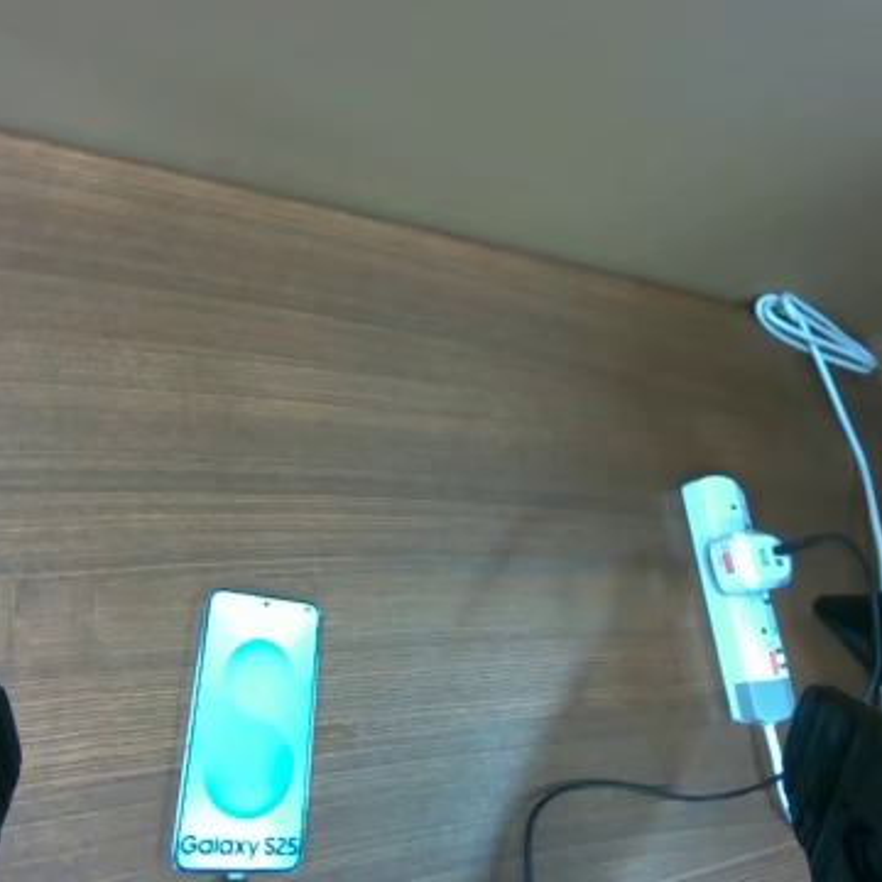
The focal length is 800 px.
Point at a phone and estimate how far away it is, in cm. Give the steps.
Position in the image: (241, 831)
Edges: (189, 728), (313, 743)
Size in pixels = √((313 − 189)² + (743 − 728)²) = 125 px
Physical size ≈ 7.0 cm
Depth = focal length × physical size ÷ size in pixels = 800 × 7.0 ÷ 125 = 44.8 cm
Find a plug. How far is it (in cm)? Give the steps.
Position in the image: (750, 572)
Edges: (714, 569), (784, 556)
Size in pixels = √((784 − 714)² + (569 − 556)²) = 71 px
Physical size ≈ 5.6 cm
Depth = focal length × physical size ÷ size in pixels = 800 × 5.6 ÷ 71 = 63.1 cm
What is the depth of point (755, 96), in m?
0.548
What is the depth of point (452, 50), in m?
0.478
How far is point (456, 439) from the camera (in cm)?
58.9
